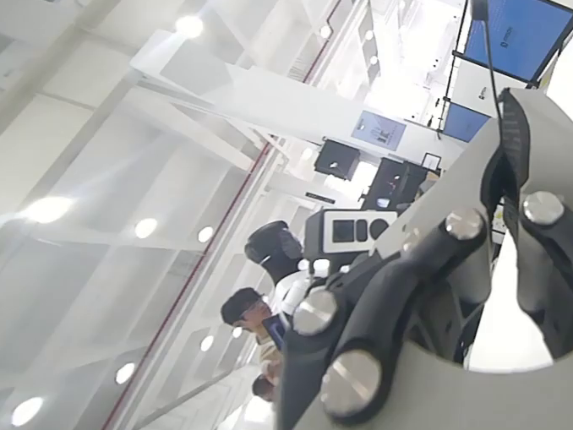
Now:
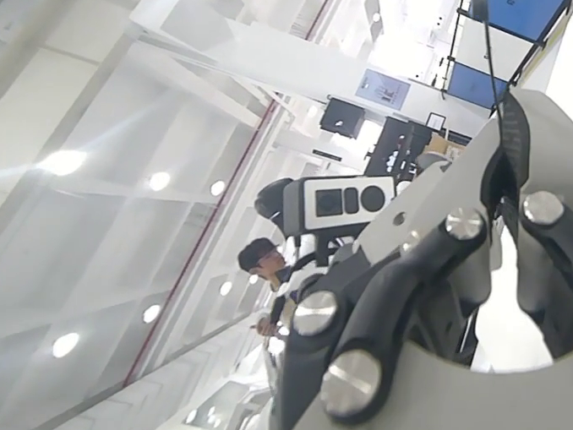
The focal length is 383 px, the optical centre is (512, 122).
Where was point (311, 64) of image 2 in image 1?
[308, 106]
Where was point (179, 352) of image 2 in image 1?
[151, 417]
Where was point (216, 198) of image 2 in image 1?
[203, 245]
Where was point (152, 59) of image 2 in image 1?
[149, 103]
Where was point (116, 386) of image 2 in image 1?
out of view
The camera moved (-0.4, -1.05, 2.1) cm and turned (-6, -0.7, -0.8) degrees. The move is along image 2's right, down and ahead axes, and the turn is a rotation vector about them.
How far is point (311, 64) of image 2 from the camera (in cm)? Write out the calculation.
In image 1: (308, 106)
Lens distortion: small
Without the rotation = (308, 106) rotated by (6, 0.7, 0.8) degrees = (312, 63)
Shift in x = 312 − 311 = 1 px, too small to triangulate
Depth ≈ 551.9 cm
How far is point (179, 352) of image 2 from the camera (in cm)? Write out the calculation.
In image 1: (151, 417)
Lens distortion: too large to triangulate
Depth ≈ 689.4 cm
